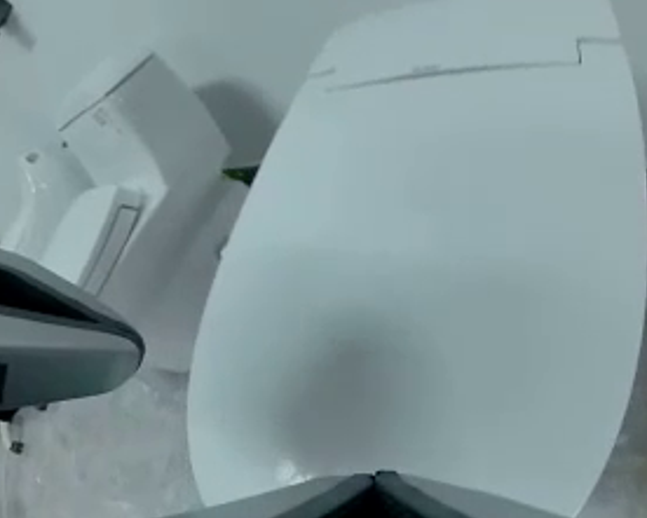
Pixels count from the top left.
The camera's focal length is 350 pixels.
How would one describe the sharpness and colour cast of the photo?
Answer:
The image is rather soft, with a cool, blue-green cast.
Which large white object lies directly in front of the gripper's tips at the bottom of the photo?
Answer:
A closed toilet lid
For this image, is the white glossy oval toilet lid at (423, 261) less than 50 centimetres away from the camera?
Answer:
Yes
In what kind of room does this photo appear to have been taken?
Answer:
A bathroom
